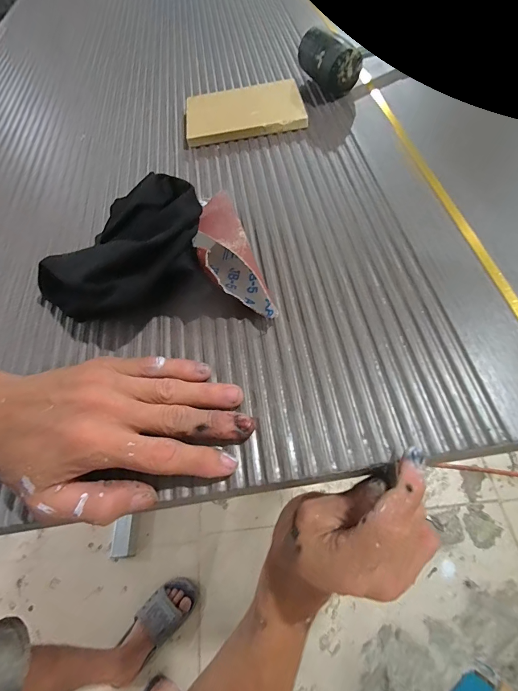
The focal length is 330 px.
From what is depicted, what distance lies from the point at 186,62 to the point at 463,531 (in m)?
1.466

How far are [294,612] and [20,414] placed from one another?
228mm

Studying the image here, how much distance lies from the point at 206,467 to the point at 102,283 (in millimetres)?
141

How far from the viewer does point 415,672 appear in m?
0.751

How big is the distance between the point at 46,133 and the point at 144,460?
953 mm

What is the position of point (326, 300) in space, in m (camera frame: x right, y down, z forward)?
(0.053, -0.035, 0.257)

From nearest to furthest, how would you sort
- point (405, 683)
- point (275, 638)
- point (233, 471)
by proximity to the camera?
point (233, 471) → point (275, 638) → point (405, 683)

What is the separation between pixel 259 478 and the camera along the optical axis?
0.199 metres

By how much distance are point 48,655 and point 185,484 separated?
720 mm

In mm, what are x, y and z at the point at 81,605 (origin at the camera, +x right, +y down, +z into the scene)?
(-486, 712, 910)

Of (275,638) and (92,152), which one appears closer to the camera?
(275,638)

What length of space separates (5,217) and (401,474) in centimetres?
96.8

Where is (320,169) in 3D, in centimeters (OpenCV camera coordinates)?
(6.3, -18.1, 34.0)

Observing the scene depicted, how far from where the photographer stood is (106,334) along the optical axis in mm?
267

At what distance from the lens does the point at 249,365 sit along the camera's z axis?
0.237 metres

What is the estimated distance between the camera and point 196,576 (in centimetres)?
90.2

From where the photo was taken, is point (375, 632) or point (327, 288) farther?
point (375, 632)

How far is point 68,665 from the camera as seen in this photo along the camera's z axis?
0.648 m

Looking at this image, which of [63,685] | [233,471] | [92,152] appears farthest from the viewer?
[92,152]

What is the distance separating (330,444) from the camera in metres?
0.204

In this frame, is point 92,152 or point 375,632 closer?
point 375,632

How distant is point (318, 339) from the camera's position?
240 millimetres

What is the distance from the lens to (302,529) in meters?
0.211
